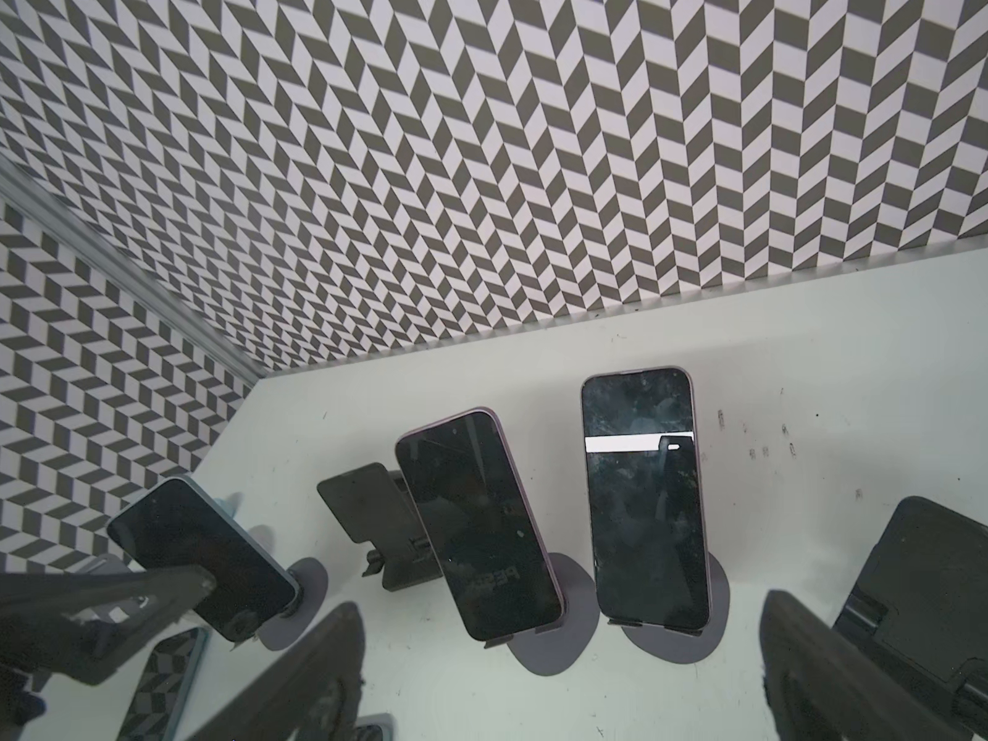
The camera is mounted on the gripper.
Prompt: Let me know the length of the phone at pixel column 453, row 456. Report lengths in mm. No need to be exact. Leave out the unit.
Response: 142

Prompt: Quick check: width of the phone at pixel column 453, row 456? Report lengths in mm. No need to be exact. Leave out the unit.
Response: 69

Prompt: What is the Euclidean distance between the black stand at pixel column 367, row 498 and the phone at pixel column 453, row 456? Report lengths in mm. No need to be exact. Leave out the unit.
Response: 147

